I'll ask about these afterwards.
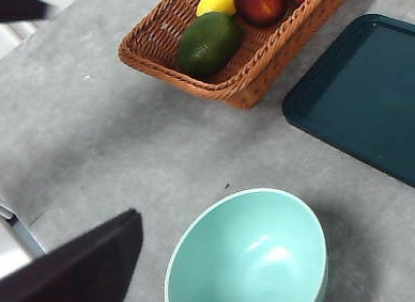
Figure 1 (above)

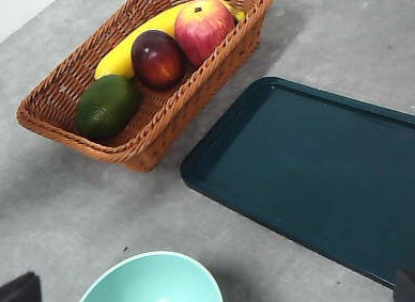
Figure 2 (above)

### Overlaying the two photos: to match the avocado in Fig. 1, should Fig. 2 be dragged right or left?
right

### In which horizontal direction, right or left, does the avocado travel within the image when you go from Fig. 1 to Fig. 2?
left

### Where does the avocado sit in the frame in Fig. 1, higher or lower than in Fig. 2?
higher

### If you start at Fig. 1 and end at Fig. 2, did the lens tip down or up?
up

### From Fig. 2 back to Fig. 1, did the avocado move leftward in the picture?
no

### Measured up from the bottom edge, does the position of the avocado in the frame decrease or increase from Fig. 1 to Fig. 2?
decrease

